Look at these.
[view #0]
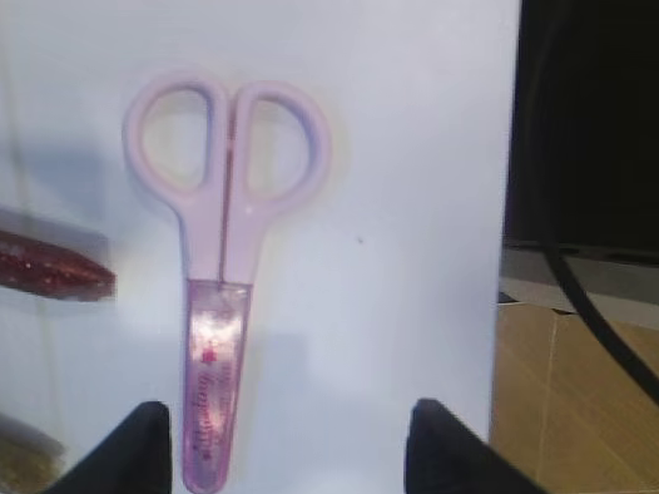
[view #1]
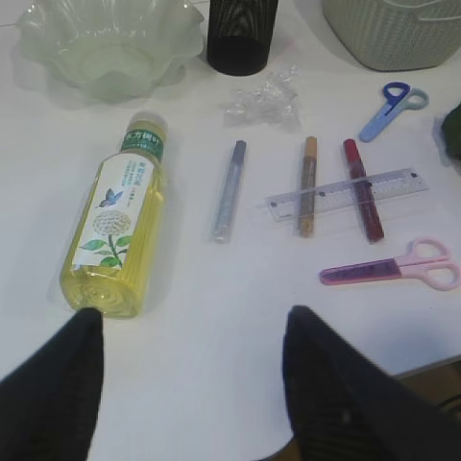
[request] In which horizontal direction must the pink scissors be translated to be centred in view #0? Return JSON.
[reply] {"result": "right"}
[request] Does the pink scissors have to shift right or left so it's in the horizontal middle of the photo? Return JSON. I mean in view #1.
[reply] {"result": "left"}
